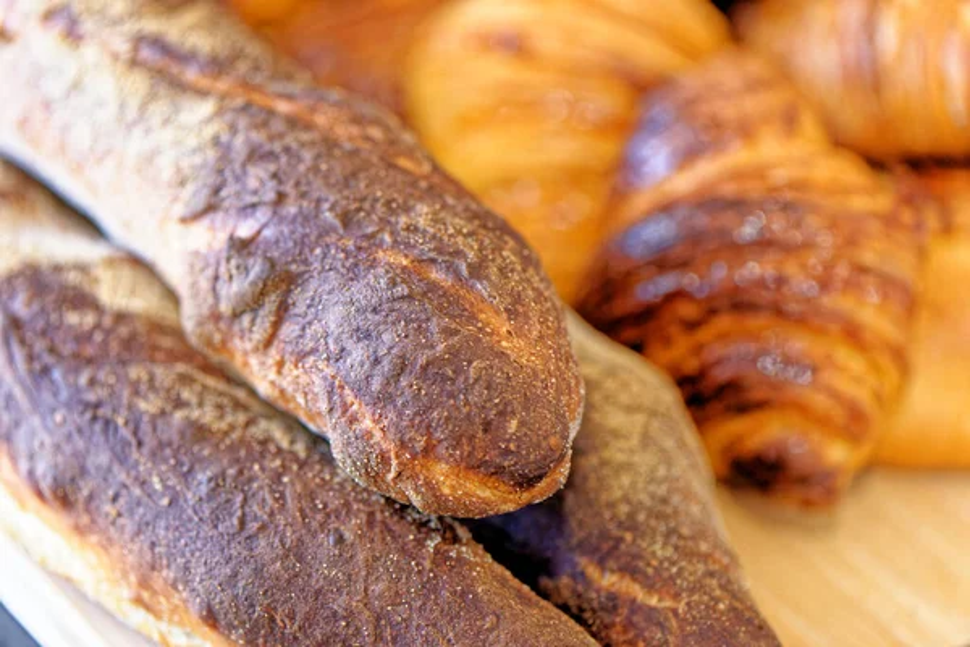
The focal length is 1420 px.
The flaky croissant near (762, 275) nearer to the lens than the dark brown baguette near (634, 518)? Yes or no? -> no
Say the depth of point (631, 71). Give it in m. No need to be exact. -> 0.43
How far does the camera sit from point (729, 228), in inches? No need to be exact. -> 16
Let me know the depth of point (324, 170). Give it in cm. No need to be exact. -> 32
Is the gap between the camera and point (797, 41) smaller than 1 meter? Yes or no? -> yes
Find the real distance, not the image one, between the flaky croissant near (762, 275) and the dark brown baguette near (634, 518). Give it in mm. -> 106
